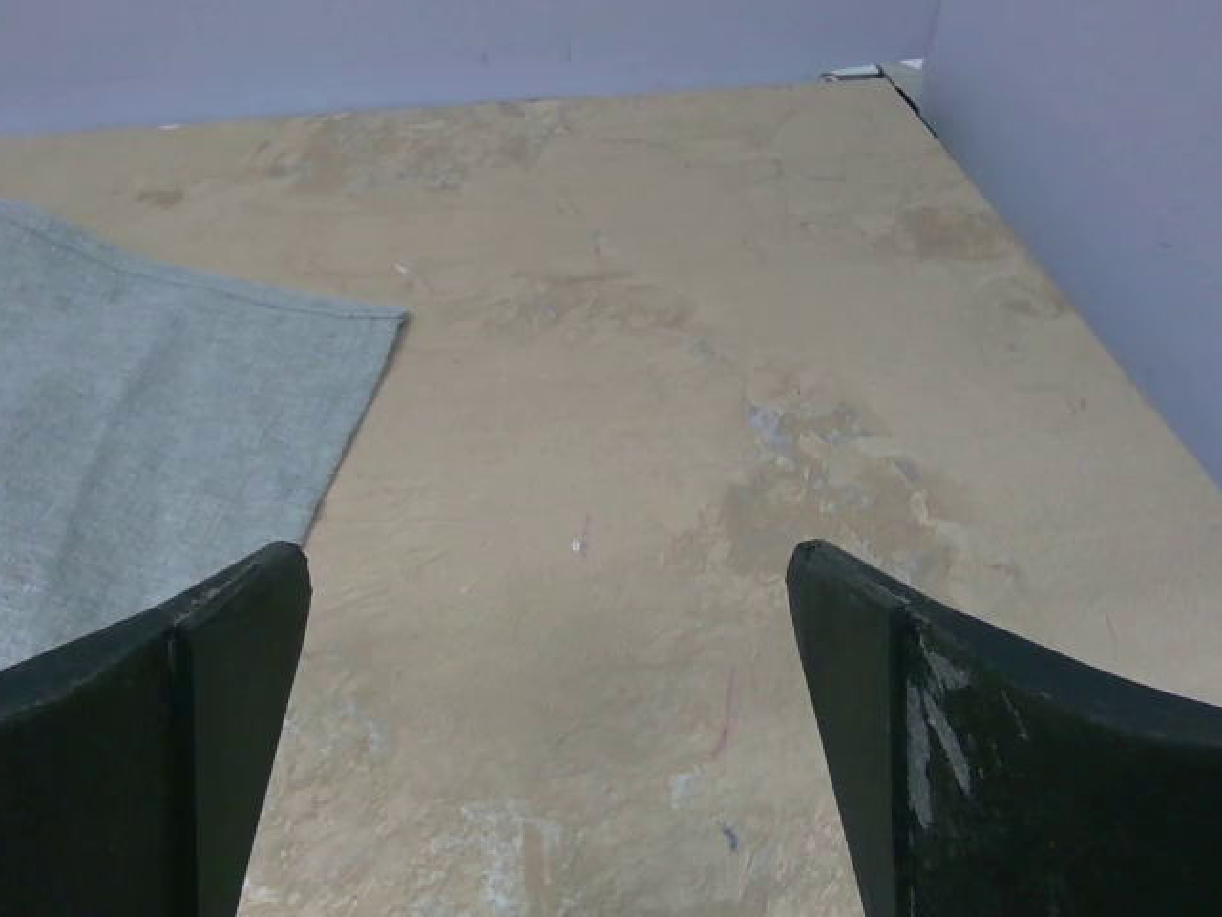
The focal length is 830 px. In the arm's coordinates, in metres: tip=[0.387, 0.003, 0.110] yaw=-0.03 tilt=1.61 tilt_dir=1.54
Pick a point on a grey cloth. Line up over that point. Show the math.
Grey cloth: pixel (48, 415)
Going straight down, the gripper lands at: (556, 776)
Gap right in the image ≈ -0.190 m
Gap up in the image ≈ 0.132 m
Image right, in the arm's axes = (cos(yaw), sin(yaw)) = (cos(-0.03), sin(-0.03)) = (1.000, -0.030)
Image up, in the arm's axes = (-sin(yaw), cos(yaw)) = (0.030, 1.000)
Move = gap right * image right + gap up * image up = -0.190 * (1.000, -0.030) + 0.132 * (0.030, 1.000) = (-0.186, 0.138) m
Target = tip + move = (0.387, 0.003) + (-0.186, 0.138) = (0.201, 0.141) m
Distance to move = sqrt((-0.186)^2 + 0.138^2) = 0.232 m
Lined up already (within 0.02 m)? 0.232 >= 0.02, so no
